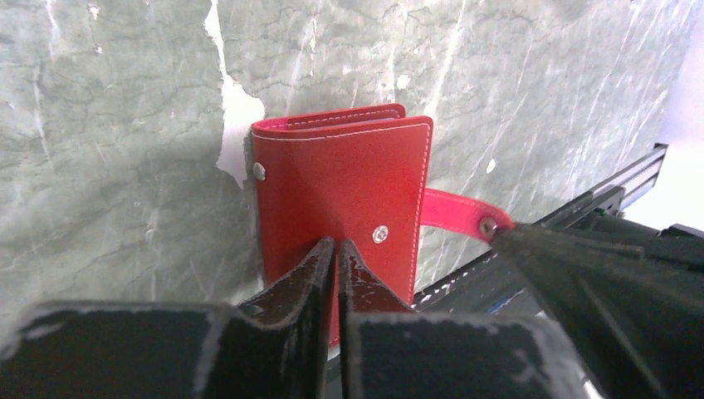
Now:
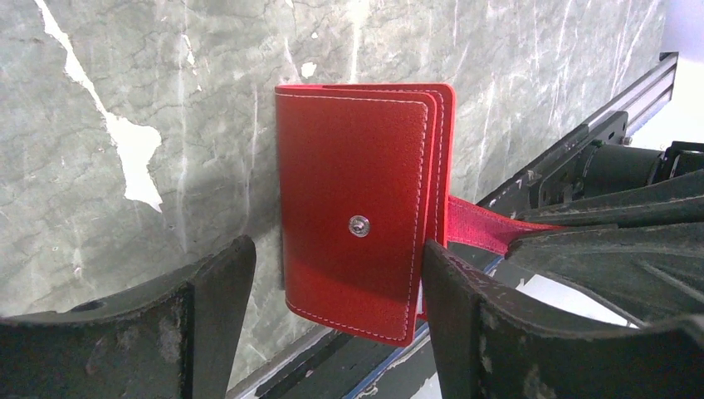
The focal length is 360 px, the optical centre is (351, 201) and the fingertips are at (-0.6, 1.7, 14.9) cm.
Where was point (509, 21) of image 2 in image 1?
[560, 82]
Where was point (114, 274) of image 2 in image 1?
[182, 244]
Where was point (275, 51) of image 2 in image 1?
[382, 56]
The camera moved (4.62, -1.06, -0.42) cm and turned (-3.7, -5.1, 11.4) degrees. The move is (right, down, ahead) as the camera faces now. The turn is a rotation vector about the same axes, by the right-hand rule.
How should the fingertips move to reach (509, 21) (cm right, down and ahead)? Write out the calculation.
Match in image 1: (560, 82)
Lens distortion: small
Corrected for the turn = (560, 82) rotated by (3.7, 5.1, -11.4) degrees = (579, 2)
Parallax in x = 579 - 509 = 70 px
Pixels from centre = 579 - 351 = 228 px
Depth = (focal length * move right - pixels from centre * move ahead) / parallax = (360 * 4.62 - 228 * (-0.42)) / 70 = (1663.2 - (-95.76)) / 70 = 1758.96 / 70 = 25.1 cm
Right of the camera ~ 11.2 cm
Down from the camera ~ -12.7 cm
Offset = (right, down, depth) - fingertips = (11.2, -12.7, 25.1) - (-0.6, 1.7, 14.9) = (11.8, -14.4, 10.2) cm
Between the fingers? no
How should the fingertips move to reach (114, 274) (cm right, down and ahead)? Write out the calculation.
Match in image 1: (182, 244)
Lens distortion: small
Corrected for the turn = (182, 244) rotated by (3.7, 5.1, -11.4) degrees = (230, 248)
Parallax in x = 230 - 114 = 116 px
Pixels from centre = 230 - 351 = -121 px
Depth = (focal length * move right - pixels from centre * move ahead) / parallax = (360 * 4.62 - (-121) * (-0.42)) / 116 = (1663.2 - 50.82) / 116 = 1612.38 / 116 = 13.9 cm
Right of the camera = (x - centre x) * depth / focal length = (114 - 351) * 13.9 / 360 = -9.2 cm
Down from the camera = (y - centre y) * depth / focal length = (274 - 201) * 13.9 / 360 = 2.8 cm
Offset = (right, down, depth) - fingertips = (-9.2, 2.8, 13.9) - (-0.6, 1.7, 14.9) = (-8.6, 1.1, -1.0) cm
Between the fingers? no
